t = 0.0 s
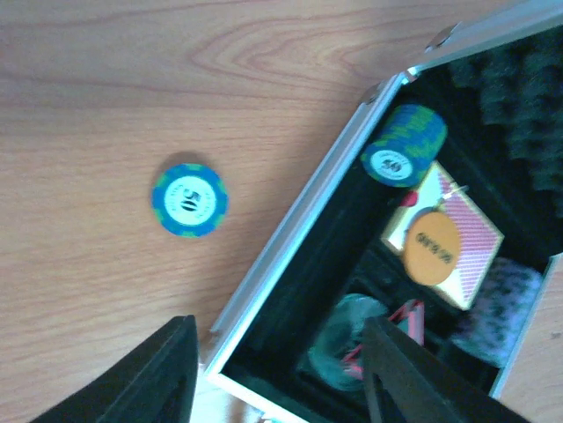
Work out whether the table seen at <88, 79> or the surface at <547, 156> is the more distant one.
surface at <547, 156>
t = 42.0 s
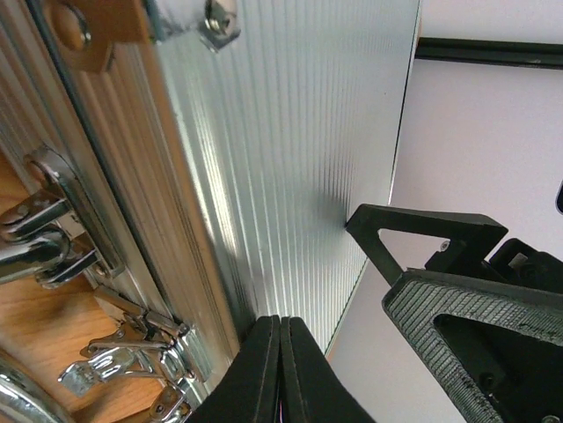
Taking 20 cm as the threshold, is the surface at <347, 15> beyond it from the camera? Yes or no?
No
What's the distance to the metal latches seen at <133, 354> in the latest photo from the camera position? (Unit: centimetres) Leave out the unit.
10.3
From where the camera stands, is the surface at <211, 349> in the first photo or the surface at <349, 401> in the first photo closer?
surface at <211, 349> in the first photo
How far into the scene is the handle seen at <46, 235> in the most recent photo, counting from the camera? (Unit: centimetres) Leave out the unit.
7.0
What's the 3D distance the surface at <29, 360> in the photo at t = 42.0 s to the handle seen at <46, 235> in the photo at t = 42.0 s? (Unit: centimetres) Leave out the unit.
5.7
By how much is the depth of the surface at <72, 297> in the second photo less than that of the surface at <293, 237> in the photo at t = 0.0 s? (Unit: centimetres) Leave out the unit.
7.2
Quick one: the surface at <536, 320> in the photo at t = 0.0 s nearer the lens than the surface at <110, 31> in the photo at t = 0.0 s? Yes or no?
No
